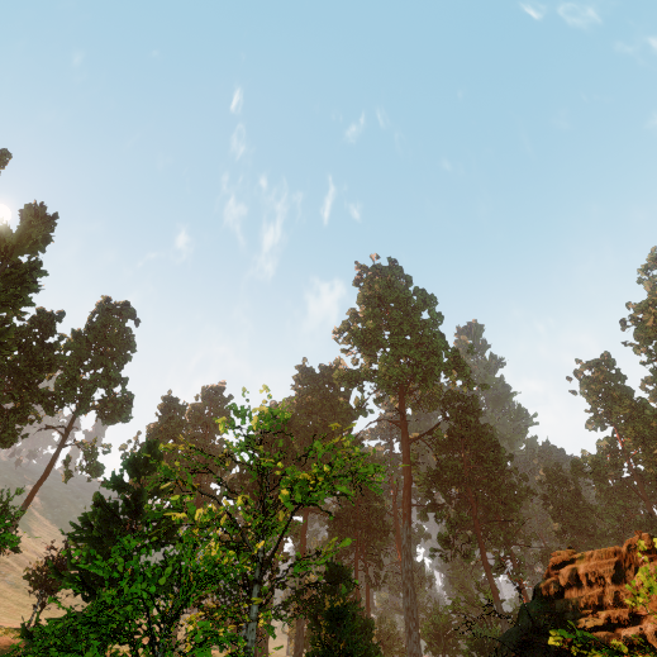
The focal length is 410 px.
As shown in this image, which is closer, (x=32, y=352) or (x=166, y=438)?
(x=32, y=352)

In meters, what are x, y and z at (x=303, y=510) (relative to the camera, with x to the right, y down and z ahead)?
(-3.48, 24.03, 55.50)

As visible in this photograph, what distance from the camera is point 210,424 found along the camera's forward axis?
5679 centimetres

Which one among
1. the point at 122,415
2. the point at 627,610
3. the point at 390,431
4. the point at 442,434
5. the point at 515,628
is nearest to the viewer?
the point at 627,610

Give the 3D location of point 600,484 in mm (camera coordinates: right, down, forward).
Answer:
(33993, 19330, 53229)

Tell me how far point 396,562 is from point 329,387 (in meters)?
31.9

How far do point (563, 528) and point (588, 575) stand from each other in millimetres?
46862

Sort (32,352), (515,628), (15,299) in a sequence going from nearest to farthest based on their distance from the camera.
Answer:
(515,628), (15,299), (32,352)

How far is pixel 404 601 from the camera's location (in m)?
42.4

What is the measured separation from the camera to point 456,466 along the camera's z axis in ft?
149

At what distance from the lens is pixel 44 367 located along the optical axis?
3865 centimetres

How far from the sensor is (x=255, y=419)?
17.2 meters

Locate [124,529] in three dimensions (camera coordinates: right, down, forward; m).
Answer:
(-12.20, 11.93, 24.69)

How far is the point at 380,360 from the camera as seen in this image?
48558mm

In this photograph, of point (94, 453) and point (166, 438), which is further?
point (166, 438)

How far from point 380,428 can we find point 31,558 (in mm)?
54073

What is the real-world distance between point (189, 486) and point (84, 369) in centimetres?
2969

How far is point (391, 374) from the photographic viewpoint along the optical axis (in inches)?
1910

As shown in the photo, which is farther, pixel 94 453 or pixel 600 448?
pixel 600 448

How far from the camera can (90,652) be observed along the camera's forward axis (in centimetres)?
780

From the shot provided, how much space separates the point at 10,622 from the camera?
32.6m

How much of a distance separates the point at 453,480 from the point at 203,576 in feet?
137

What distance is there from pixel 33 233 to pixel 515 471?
6212 centimetres
